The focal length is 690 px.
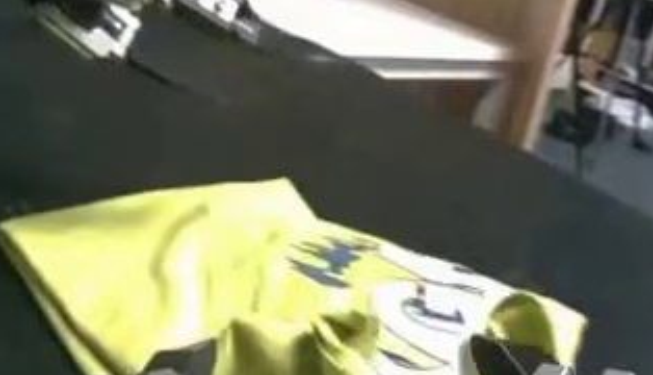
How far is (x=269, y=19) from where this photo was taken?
1083 mm

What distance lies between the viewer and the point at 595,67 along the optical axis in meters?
4.571

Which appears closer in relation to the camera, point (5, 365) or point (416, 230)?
point (5, 365)

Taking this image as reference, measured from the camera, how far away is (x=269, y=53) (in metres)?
0.860

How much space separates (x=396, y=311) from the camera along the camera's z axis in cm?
31.4

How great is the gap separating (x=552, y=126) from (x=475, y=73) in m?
2.820

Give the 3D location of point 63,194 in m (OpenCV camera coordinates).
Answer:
(-0.167, 0.005, 0.431)

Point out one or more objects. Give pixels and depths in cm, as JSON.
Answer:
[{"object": "shirt", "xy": [271, 328], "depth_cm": 26.8}]

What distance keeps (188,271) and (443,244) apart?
0.712 ft

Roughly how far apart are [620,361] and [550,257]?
0.375ft

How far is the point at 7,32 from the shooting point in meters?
0.723

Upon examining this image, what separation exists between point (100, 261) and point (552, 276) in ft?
0.983

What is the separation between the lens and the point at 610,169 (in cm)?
347.3

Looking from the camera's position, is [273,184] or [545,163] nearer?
[273,184]

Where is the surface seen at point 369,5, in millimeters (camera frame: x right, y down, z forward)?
(88, -379, 1431)

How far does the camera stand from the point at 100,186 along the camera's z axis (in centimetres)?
45.4

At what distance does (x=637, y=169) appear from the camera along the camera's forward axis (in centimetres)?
356.2

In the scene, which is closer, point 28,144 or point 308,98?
point 28,144
